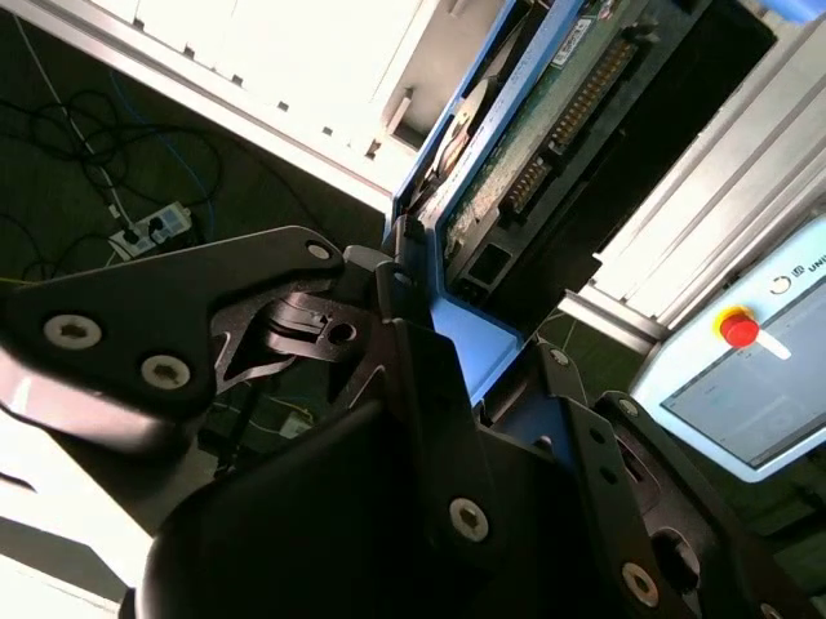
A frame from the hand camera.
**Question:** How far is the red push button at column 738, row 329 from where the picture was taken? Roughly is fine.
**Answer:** 18 in from the camera.

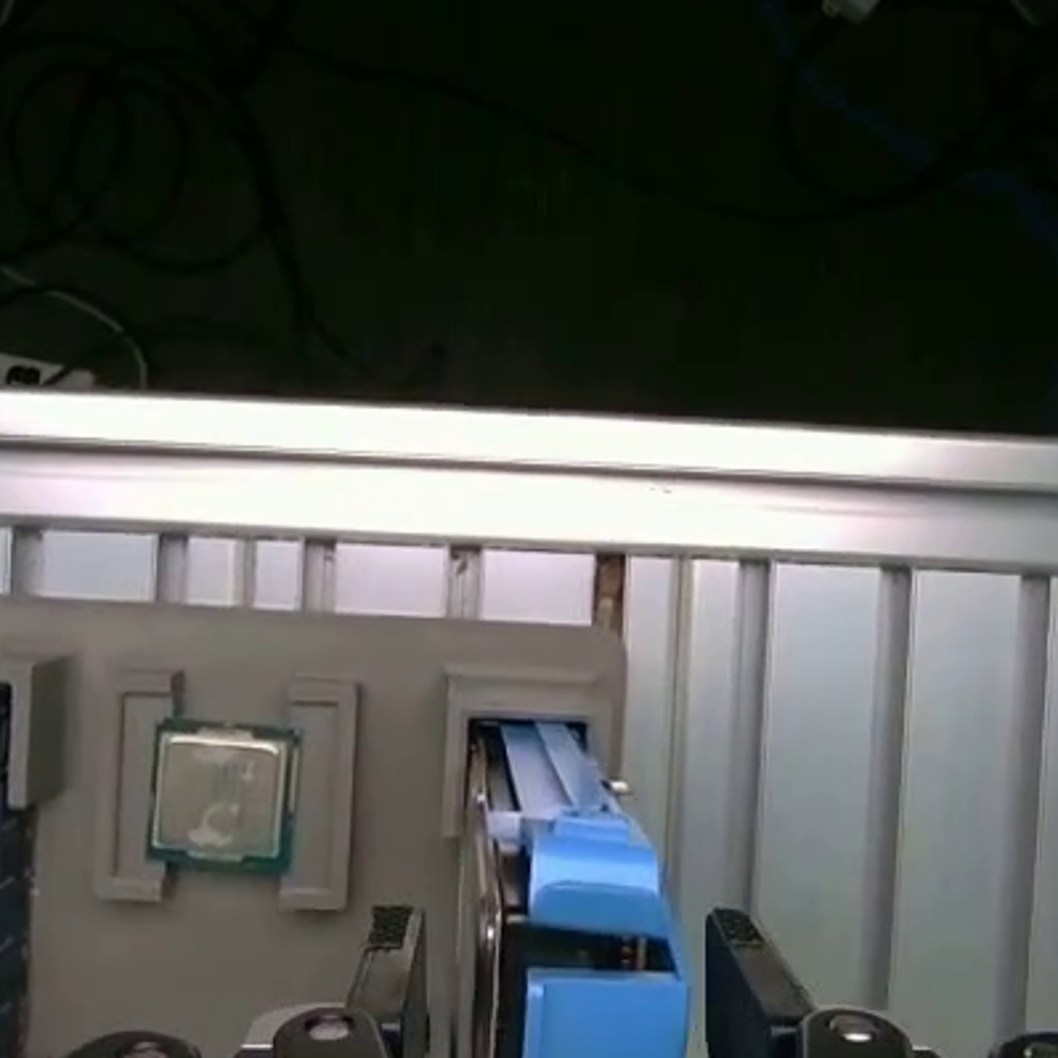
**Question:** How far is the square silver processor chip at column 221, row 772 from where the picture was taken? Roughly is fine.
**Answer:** 10 in from the camera.

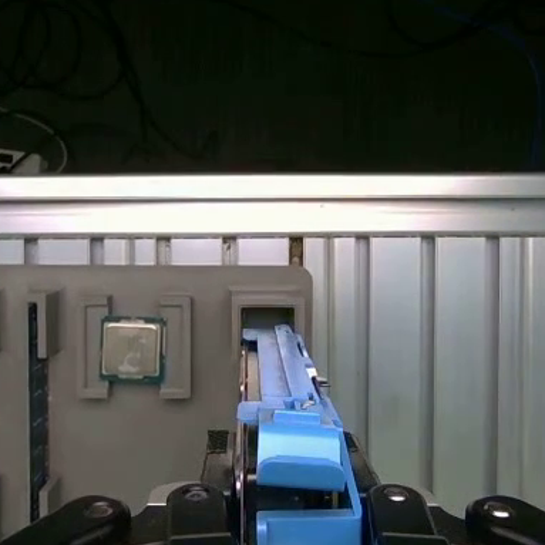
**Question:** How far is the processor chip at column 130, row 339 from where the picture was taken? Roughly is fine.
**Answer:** 13 in from the camera.

